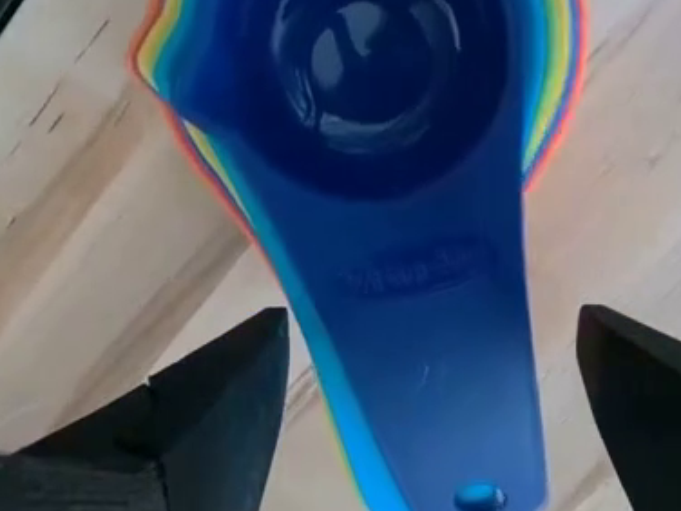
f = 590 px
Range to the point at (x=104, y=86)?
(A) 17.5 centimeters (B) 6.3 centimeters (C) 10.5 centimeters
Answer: (A)
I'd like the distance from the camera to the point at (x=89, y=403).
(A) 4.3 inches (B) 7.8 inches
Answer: (B)
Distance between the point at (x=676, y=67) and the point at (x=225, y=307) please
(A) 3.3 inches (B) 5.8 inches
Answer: (B)
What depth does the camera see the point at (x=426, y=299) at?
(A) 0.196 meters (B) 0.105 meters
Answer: (B)
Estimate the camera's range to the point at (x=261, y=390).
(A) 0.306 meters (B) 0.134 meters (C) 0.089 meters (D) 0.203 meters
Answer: (C)
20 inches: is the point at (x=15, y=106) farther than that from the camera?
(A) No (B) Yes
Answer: (A)
